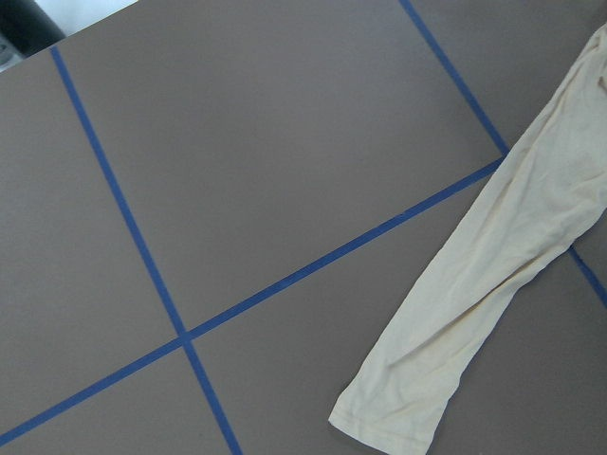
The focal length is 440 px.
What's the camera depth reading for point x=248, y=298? 47.0 centimetres.
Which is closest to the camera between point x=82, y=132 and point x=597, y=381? Point x=597, y=381.
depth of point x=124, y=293 47.8 centimetres.
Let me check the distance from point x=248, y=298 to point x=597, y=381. 35.9 centimetres.
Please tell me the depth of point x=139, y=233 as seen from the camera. 49.0 centimetres.
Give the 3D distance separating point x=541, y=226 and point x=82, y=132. 52.3 centimetres.
